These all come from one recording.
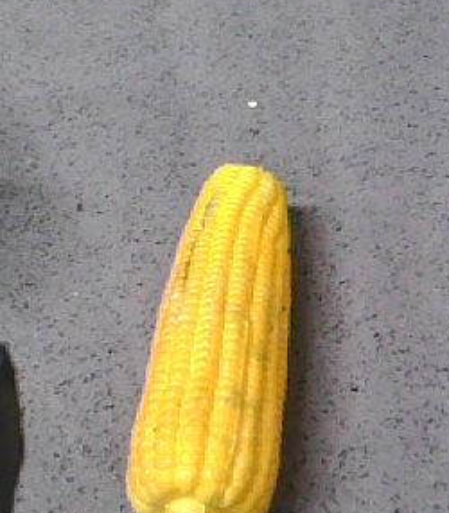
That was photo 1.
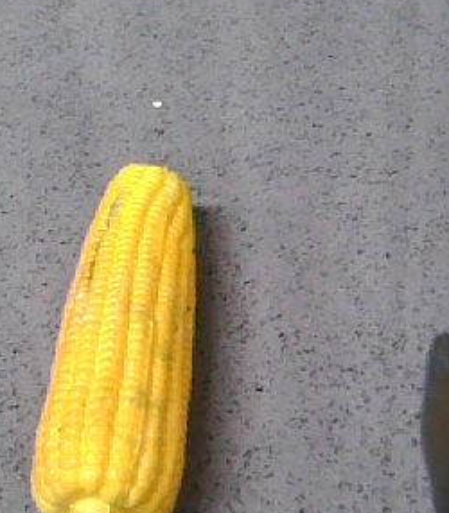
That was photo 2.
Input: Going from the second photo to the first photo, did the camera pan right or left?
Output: left
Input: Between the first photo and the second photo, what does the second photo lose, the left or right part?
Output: left
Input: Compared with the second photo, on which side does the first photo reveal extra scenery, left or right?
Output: left
